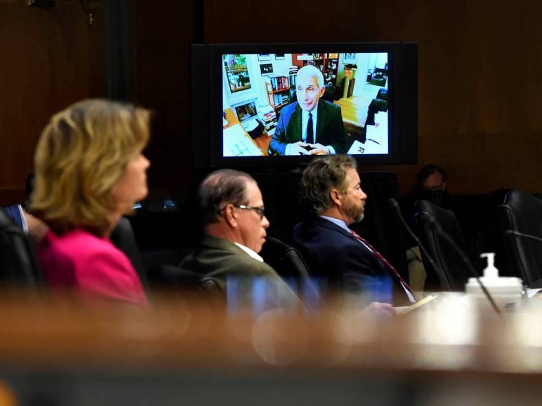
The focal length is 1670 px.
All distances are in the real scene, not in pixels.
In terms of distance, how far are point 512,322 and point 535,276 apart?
19.4 feet

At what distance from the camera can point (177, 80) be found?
12.1 meters

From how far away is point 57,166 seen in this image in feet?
9.85

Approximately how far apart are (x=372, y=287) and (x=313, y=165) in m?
1.02

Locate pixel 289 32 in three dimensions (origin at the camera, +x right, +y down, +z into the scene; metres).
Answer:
(0.13, -1.21, 11.81)

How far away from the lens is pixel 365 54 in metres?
10.2

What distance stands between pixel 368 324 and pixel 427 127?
11440mm

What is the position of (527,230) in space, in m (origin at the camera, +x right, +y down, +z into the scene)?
(1.06, 0.12, 6.86)

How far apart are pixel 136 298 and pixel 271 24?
901 centimetres

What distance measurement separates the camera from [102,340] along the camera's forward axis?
26.9 inches

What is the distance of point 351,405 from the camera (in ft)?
2.31

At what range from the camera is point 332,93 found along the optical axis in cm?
1023

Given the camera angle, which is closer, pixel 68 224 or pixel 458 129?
pixel 68 224

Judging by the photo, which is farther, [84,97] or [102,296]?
[84,97]

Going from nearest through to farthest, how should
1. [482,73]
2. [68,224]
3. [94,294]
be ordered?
[94,294] → [68,224] → [482,73]

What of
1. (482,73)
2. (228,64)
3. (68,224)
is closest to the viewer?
(68,224)

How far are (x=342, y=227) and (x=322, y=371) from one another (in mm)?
5600

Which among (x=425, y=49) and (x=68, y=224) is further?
(x=425, y=49)

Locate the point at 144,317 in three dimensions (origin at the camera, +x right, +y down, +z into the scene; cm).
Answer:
(-5, 5, 72)

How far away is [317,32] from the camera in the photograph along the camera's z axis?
11787 millimetres

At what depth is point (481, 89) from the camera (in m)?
12.0

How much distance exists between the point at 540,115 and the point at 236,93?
2670mm

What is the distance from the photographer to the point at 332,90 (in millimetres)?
10236
